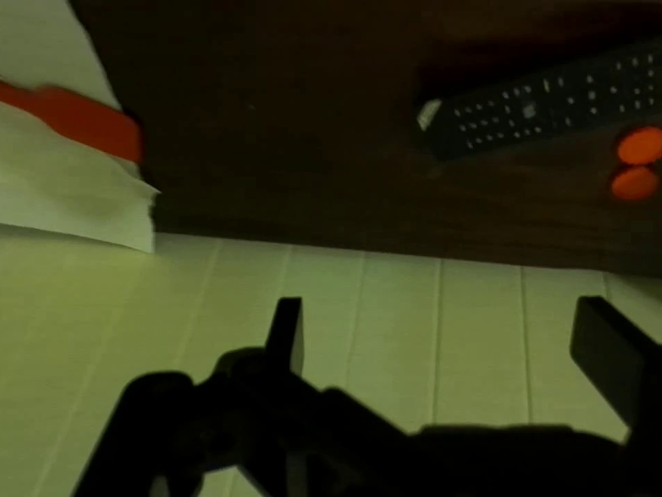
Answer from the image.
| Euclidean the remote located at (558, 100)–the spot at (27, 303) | 536 millimeters |
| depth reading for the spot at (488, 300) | 502 millimeters |
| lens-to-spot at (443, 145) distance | 364 millimeters |
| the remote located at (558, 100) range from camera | 317 millimeters |
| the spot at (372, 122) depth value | 390 millimeters |
